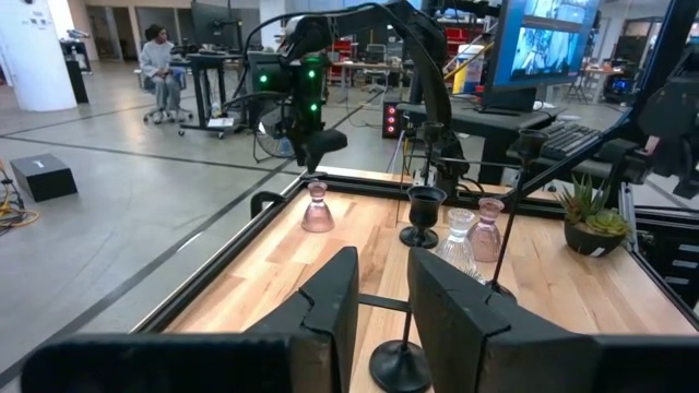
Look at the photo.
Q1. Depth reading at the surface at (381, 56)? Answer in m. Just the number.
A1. 4.24

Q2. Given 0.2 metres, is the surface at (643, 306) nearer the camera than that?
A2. No.

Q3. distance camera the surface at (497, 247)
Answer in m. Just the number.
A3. 0.53

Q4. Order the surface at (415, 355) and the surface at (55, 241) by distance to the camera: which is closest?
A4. surface at (415, 355)

